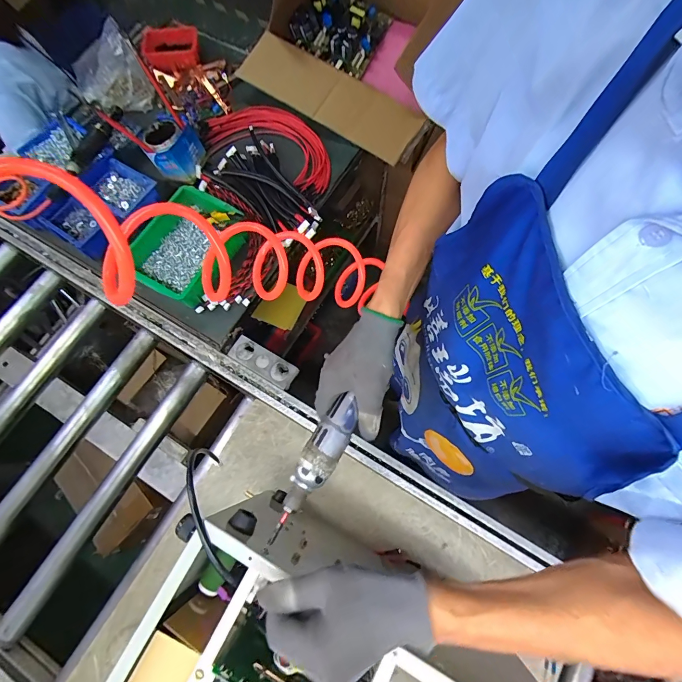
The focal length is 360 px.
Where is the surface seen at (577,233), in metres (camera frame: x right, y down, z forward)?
(0.135, -0.061, 0.206)

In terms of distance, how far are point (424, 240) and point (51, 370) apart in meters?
0.847

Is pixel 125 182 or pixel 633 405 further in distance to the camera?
pixel 125 182

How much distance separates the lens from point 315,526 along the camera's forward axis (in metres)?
0.656

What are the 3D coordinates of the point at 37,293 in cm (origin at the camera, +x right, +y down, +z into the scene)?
(-70.4, -11.0, 83.8)

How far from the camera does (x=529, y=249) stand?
0.246 metres

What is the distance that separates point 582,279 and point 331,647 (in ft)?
1.063

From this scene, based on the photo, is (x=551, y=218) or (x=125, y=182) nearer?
(x=551, y=218)

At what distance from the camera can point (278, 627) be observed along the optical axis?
299 mm

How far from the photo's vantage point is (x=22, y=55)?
0.973 meters

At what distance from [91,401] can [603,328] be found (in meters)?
0.880

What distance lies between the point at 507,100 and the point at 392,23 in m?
1.021

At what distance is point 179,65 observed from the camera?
0.986m

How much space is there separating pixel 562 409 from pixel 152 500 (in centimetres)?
109.3

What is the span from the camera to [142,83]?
38.48 inches

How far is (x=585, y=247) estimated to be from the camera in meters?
0.201

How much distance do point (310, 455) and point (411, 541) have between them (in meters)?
0.391

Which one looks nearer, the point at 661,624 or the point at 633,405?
the point at 633,405

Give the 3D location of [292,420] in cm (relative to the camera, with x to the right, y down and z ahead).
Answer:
(-9.9, 16.3, 73.9)

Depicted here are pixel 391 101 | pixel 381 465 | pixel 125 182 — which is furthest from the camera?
pixel 391 101

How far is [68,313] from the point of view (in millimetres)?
1123

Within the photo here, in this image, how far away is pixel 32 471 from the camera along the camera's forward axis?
706 millimetres

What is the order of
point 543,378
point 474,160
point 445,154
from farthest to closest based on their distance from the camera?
point 445,154, point 474,160, point 543,378
